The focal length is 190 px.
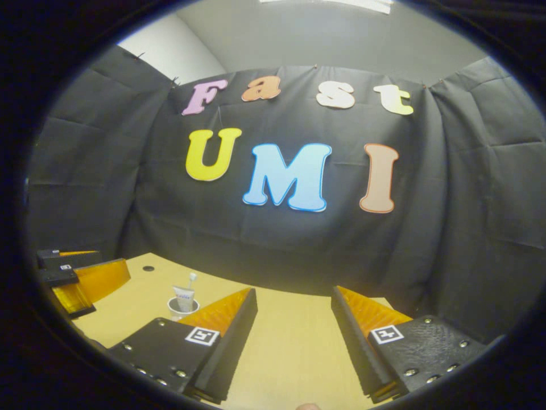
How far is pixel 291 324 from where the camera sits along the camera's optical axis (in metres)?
0.408

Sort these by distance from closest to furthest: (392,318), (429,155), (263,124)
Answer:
(392,318) → (429,155) → (263,124)

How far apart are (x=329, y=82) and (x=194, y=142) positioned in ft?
2.754

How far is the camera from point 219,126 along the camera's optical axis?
0.897 m

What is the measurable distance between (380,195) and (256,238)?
53.8cm

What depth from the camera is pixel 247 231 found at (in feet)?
2.453

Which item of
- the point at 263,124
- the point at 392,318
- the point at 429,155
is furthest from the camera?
the point at 263,124

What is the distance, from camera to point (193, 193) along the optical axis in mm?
852

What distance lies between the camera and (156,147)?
87.2 centimetres

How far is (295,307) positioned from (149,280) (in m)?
0.535

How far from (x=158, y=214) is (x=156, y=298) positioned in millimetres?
555

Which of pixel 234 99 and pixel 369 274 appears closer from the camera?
pixel 369 274

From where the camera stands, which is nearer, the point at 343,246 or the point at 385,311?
the point at 385,311

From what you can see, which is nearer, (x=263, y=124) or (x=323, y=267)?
(x=323, y=267)

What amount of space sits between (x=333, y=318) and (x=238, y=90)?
1.354m

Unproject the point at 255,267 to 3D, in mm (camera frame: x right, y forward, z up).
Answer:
(-78, 716, -294)

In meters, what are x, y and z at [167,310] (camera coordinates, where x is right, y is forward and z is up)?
(-0.318, 0.372, -0.332)

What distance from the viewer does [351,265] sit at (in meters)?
0.624

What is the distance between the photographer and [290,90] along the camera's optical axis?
824 millimetres

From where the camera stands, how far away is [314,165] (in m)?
0.710

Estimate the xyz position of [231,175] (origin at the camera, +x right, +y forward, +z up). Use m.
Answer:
(-0.194, 0.815, 0.152)

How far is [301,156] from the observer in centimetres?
73.3

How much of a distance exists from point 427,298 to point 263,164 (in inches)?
39.82
